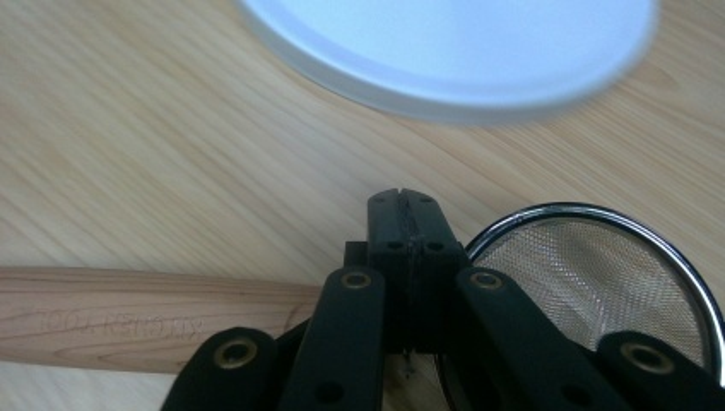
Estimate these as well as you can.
Between the matt wooden handle at <129, 315> and the strainer at <599, 274>, how far is it?
about 13.0 centimeters

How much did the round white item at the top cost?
I can't tell from the photo.

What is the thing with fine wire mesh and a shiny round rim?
A metal strainer.

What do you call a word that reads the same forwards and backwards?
It's called a palindrome.

Compared to the matt wooden handle at <129, 315>, how much farther from the lens is the spot at pixel <688, 173>?
about 4.7 centimeters

How far away from the viewer does the strainer at <599, 274> sit?
about 10.2 centimeters

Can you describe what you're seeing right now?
My closed black gripper is over a light wood-grain surface, with a wooden handle on the left, a metal mesh strainer on the right and part of a round white object at the top.

